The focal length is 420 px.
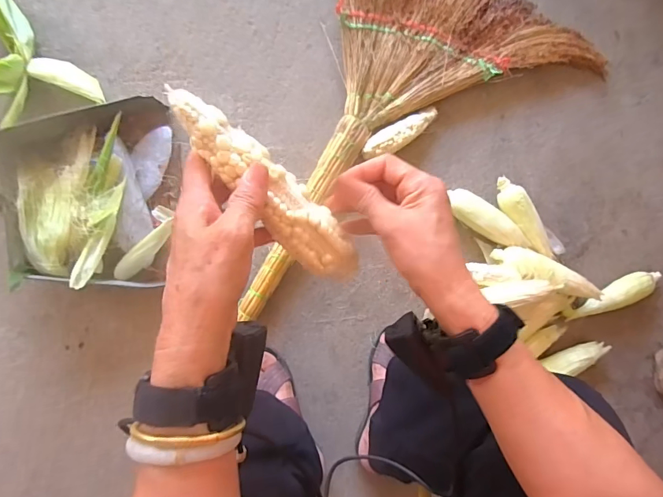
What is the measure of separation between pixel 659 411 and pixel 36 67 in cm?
127.9

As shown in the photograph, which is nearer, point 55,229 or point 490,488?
point 490,488

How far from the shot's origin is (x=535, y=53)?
75.2 centimetres

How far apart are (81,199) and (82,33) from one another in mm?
291

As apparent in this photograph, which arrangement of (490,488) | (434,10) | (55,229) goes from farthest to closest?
(434,10)
(55,229)
(490,488)

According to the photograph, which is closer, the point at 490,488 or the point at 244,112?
the point at 490,488

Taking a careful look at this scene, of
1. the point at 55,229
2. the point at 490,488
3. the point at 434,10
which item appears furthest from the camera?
the point at 434,10

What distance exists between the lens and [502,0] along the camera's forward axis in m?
0.757

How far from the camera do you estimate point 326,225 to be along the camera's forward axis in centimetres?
32.8

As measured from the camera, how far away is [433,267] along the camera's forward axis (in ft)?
0.952

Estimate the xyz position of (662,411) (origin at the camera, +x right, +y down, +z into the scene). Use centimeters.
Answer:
(66.2, 32.7, 79.0)

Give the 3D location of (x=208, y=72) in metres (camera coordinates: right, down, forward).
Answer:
(-0.211, -0.307, 0.750)

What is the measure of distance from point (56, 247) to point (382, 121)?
552mm

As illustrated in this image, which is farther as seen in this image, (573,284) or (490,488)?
(573,284)

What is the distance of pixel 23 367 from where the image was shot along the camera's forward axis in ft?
2.399

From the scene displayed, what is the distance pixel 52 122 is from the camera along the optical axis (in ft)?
2.202

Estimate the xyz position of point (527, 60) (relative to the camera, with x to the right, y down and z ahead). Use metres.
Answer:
(0.363, -0.347, 0.748)

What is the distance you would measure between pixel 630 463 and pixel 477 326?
0.452 feet

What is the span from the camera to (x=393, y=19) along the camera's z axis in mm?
727

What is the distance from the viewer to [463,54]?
0.747m

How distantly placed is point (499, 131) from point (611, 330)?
0.456 metres

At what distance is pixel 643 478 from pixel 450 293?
178 mm

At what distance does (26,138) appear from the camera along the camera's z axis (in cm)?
65.2
